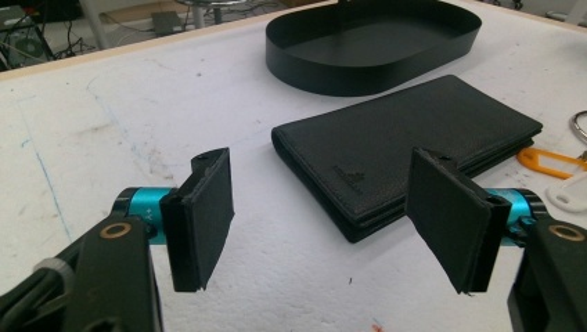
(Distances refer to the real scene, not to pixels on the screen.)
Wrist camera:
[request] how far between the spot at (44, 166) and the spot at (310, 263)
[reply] approx. 18.9 centimeters
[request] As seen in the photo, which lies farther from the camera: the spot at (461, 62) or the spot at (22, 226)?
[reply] the spot at (461, 62)
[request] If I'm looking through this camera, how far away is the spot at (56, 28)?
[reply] approx. 183.2 centimeters
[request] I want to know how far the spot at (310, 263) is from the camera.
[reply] approx. 15.7 centimeters
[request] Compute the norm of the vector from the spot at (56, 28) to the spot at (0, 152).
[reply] approx. 221.6 centimeters
